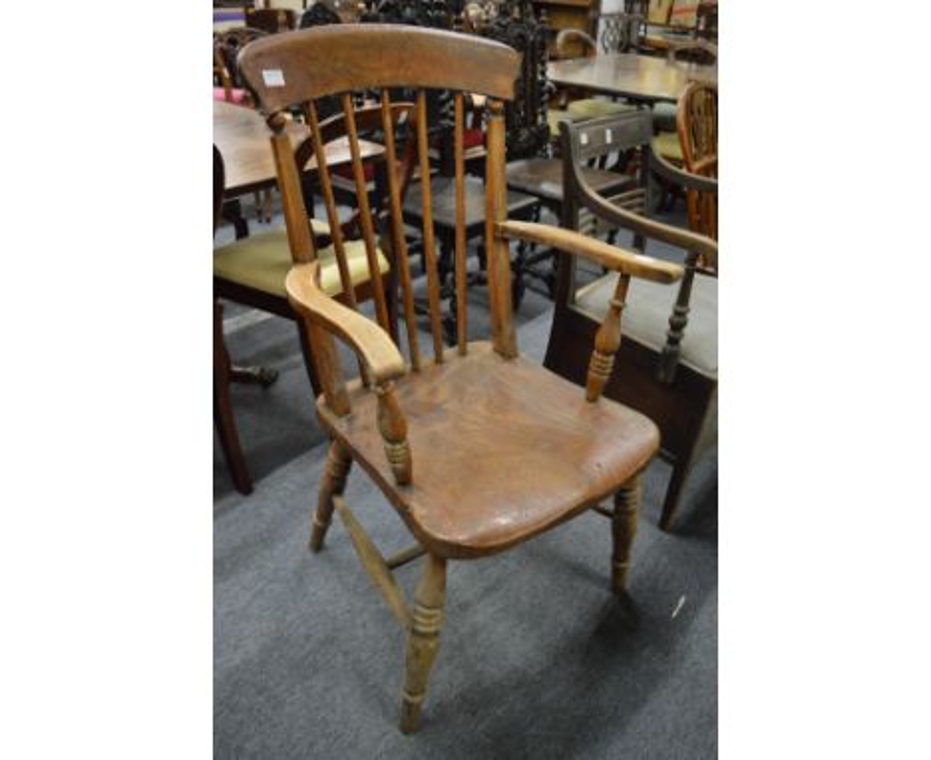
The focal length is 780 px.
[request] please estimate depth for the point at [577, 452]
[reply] 1.28 meters
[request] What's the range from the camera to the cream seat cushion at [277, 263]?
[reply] 1.85 meters
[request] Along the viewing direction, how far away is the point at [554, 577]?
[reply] 1.70 meters
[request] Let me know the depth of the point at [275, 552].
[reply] 1.74 meters
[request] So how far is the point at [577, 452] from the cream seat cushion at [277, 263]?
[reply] 0.94 meters
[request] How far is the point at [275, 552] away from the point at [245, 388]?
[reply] 0.69 meters
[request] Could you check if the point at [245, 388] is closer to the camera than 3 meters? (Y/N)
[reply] Y
